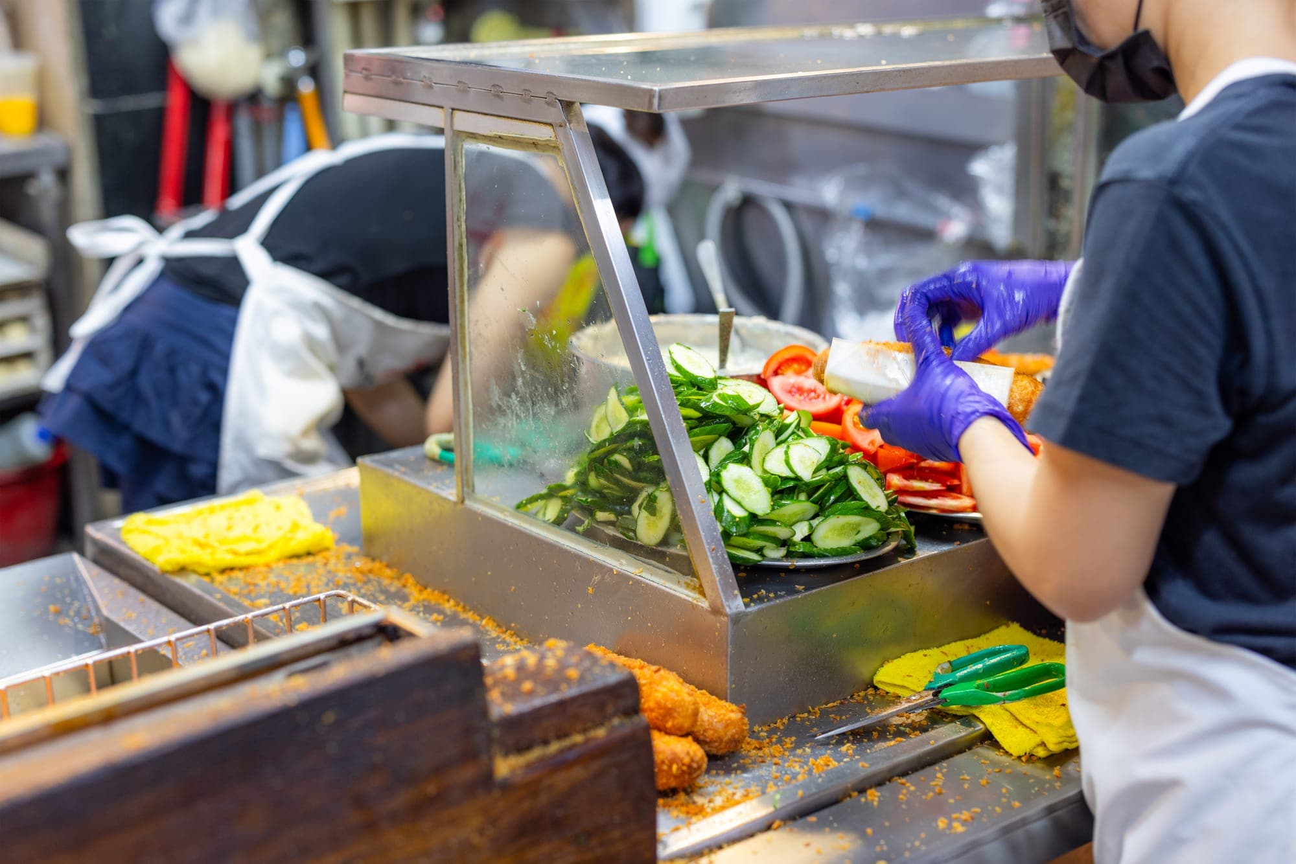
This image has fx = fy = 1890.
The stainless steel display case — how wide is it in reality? About 0.64 m.
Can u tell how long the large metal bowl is About 0.24 m.
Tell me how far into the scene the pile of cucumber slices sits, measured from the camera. About 1.49 m.
